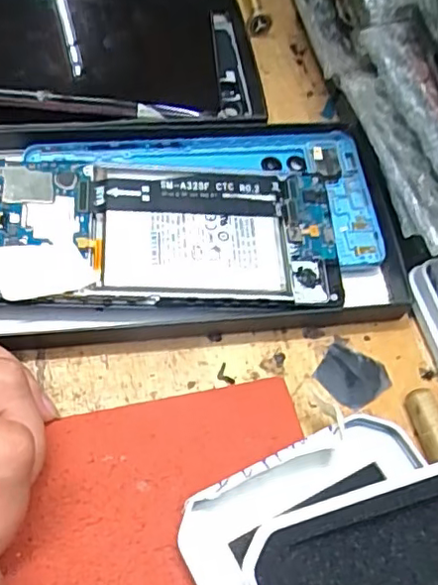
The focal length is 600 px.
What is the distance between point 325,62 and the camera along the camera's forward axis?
309mm

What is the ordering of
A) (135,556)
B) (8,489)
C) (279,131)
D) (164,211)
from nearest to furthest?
(8,489)
(135,556)
(164,211)
(279,131)

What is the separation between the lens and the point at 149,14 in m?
0.32

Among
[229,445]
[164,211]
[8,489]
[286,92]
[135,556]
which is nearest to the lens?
[8,489]

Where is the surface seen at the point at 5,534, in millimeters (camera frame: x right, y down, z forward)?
(-65, 74, 174)

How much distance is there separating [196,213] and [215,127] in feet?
0.17

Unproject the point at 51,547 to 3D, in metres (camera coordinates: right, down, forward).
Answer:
(-0.057, 0.087, 0.194)

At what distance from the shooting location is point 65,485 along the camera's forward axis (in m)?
0.20

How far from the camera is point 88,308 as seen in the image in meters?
0.24

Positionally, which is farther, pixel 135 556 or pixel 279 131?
pixel 279 131

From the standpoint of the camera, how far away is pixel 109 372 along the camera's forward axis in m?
0.23

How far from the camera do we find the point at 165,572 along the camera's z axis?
19.7 centimetres

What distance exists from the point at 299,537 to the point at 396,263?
135 millimetres

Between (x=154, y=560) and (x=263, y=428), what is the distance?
0.207ft

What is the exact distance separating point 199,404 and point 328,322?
0.07 m

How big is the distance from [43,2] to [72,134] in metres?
0.08

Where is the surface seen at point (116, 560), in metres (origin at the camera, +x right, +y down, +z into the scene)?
(-0.035, 0.092, 0.196)

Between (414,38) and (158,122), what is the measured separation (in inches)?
4.42

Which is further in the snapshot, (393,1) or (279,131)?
(279,131)

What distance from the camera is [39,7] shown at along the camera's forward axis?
0.30 metres

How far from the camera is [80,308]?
9.35 inches

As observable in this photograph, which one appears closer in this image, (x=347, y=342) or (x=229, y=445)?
(x=229, y=445)

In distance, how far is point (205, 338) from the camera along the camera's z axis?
24.8 cm
